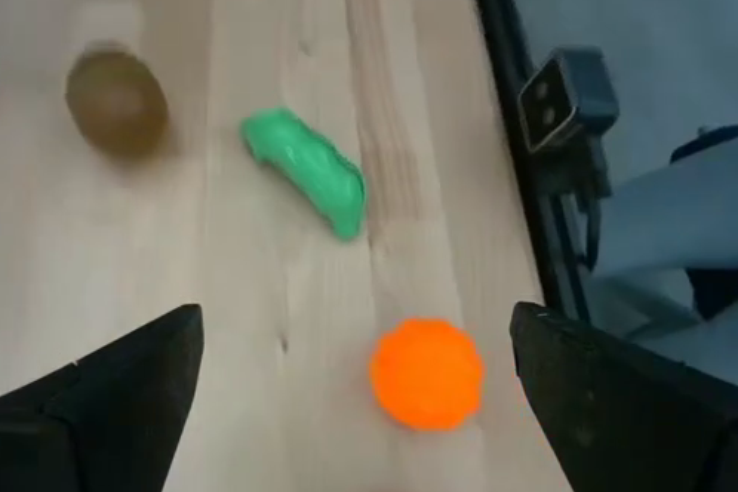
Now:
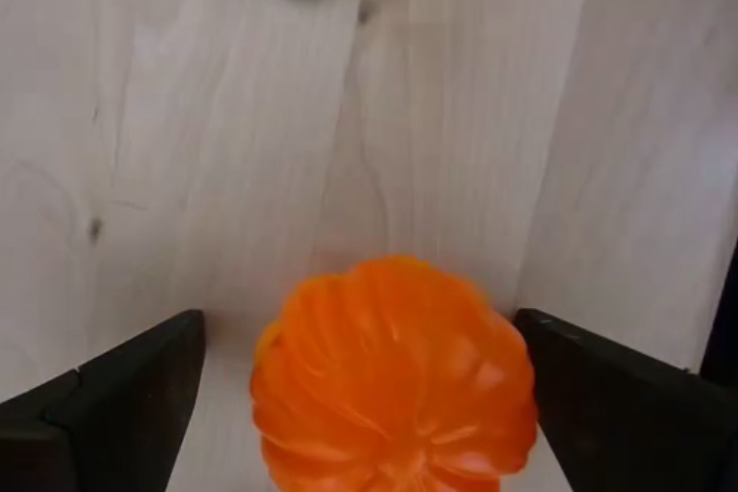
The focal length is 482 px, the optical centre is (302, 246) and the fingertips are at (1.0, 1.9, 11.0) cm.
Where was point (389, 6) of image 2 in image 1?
[378, 238]
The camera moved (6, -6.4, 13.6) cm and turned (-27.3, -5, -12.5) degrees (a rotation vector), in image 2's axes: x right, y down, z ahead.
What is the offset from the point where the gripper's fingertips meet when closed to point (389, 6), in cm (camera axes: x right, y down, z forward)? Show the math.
In image 1: (378, 238)
Lens distortion: small
Corrected for the turn = (378, 238) rotated by (27.3, 5, 12.5) degrees = (462, 12)
Parallax in x = 462 - 389 = 73 px
Pixels from centre = 462 - 302 = 160 px
Depth = (focal length · move right - pixels from centre · move ahead) / parallax = (482 · 6 - 160 · 13.6) / 73 = (2892 - 2176) / 73 = 716 / 73 = 9.8 cm
Right of the camera = (x - centre x) · depth / focal length = (389 - 302) · 9.8 / 482 = 1.8 cm
Down from the camera = (y - centre y) · depth / focal length = (6 - 246) · 9.8 / 482 = -4.9 cm
Offset = (right, down, depth) - fingertips = (1.8, -4.9, 9.8) - (1.0, 1.9, 11.0) = (0.8, -6.8, -1.2) cm
Would the fingertips close on that exact spot? no
